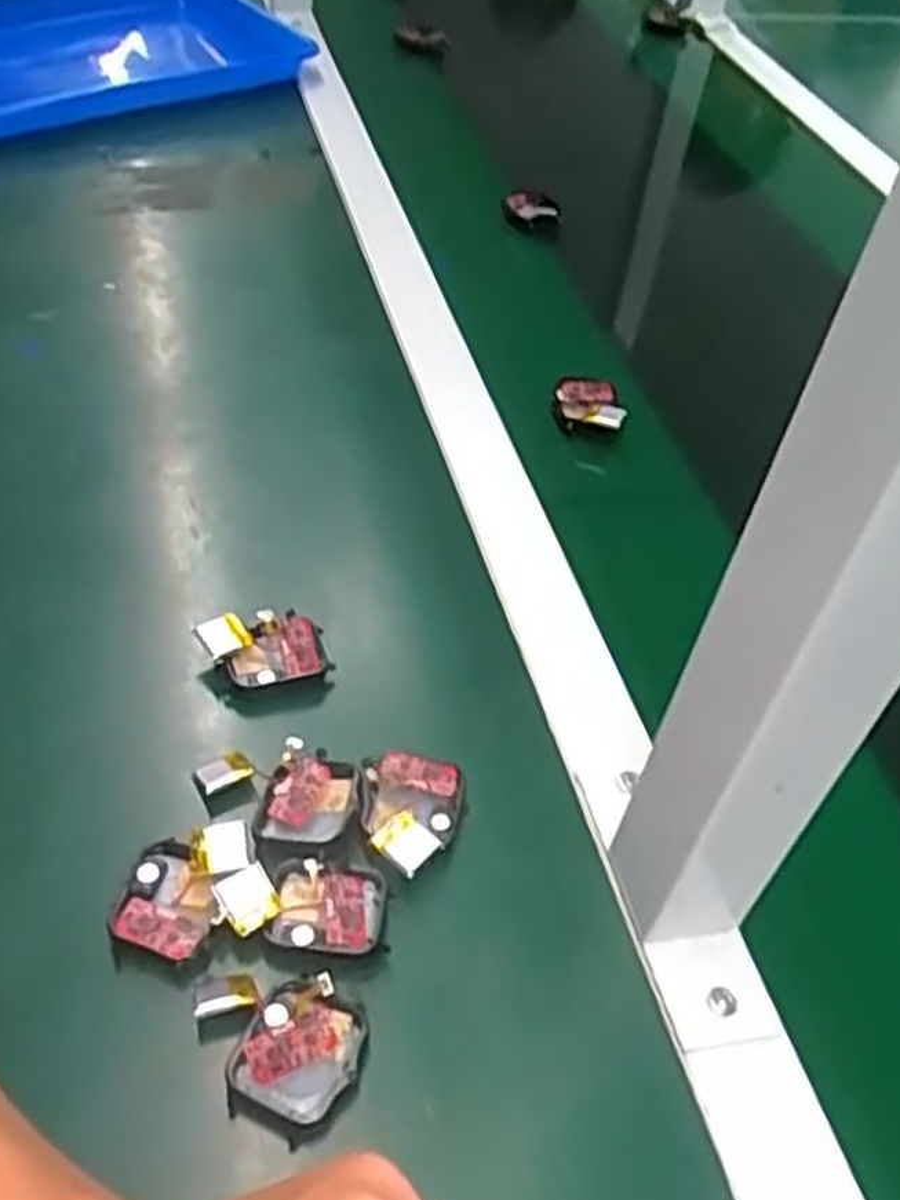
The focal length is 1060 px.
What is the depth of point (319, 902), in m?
0.38
